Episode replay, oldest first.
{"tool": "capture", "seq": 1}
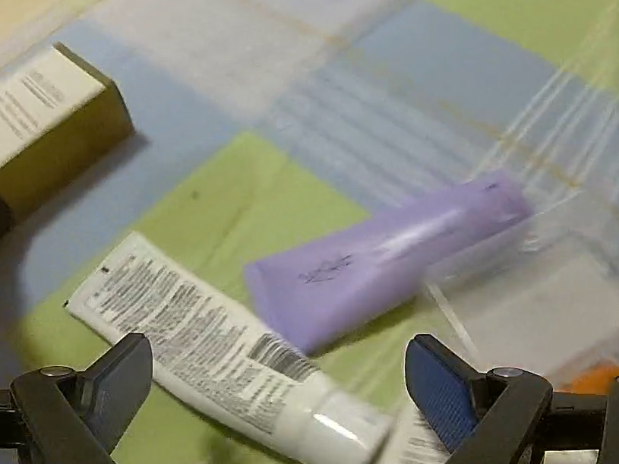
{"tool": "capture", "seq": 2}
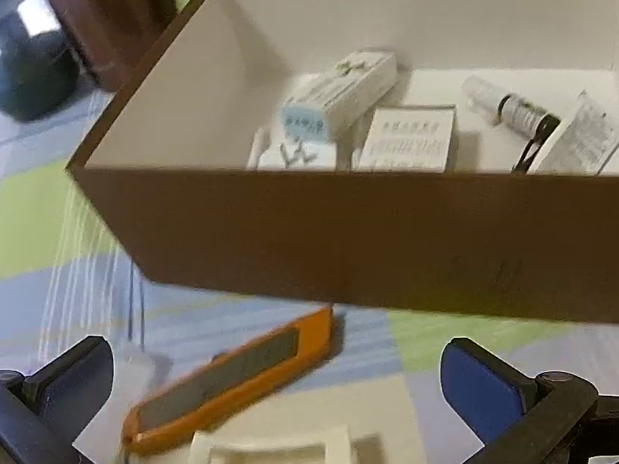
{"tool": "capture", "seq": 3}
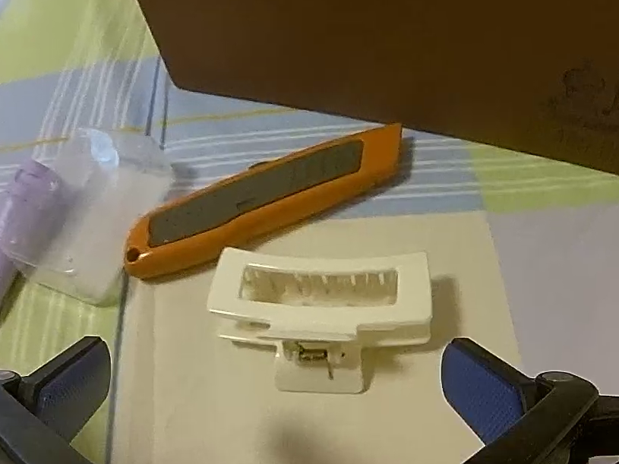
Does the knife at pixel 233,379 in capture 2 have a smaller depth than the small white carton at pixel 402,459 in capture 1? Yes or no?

No

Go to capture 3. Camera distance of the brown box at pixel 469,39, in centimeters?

22.2 cm

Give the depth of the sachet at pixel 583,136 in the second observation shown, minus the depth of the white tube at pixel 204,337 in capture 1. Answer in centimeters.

16.2 cm

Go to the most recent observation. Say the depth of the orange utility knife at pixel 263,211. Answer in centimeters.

25.5 cm

